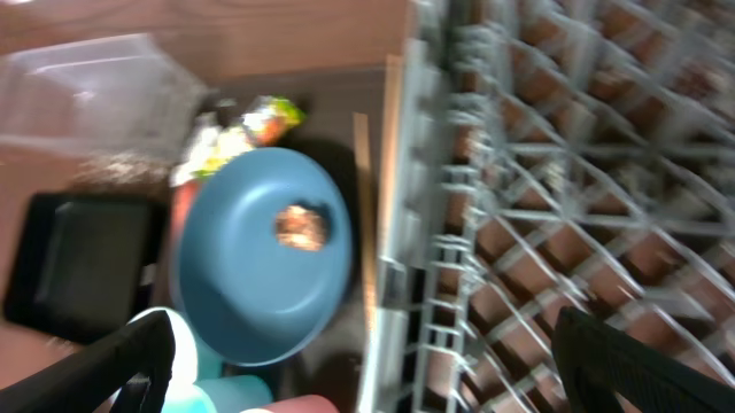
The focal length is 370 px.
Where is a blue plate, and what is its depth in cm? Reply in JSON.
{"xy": [261, 288], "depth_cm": 39.0}
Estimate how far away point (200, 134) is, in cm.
44.5
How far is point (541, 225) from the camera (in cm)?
28.7
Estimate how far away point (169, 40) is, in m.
0.549
